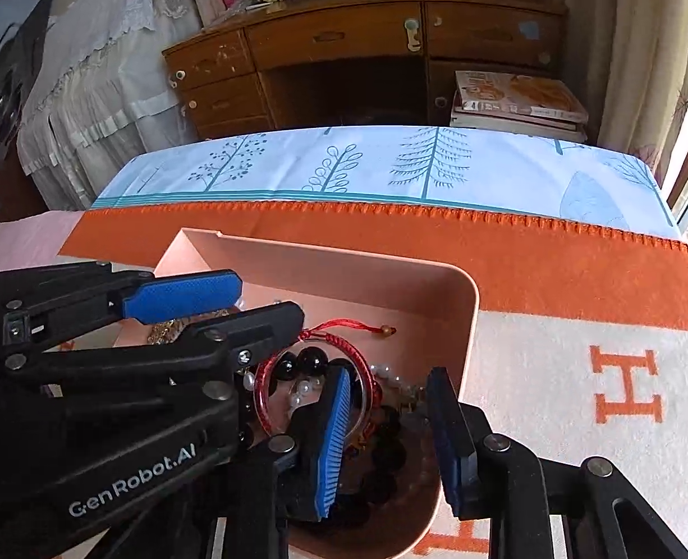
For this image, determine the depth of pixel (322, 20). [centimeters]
Looks like 71.0 cm.
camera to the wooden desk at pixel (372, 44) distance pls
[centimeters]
Approximately 73.8 cm.
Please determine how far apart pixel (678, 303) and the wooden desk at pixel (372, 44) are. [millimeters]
Roughly 876 mm.
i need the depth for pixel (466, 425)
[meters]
Pixel (466, 425) sits about 0.081 m away.
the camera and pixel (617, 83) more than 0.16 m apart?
Yes.
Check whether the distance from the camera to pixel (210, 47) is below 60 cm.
No.
